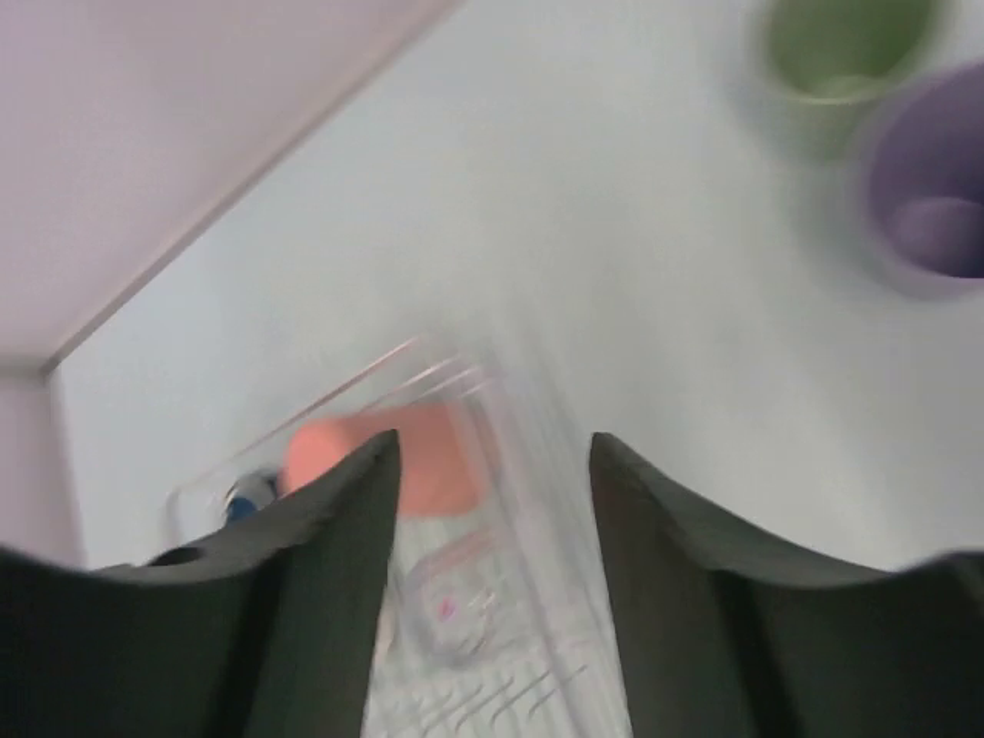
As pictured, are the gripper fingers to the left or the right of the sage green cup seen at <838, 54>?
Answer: Left.
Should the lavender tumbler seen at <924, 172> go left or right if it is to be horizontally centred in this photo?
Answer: Left.
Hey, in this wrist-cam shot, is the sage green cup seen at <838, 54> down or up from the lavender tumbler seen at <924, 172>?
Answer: Up.
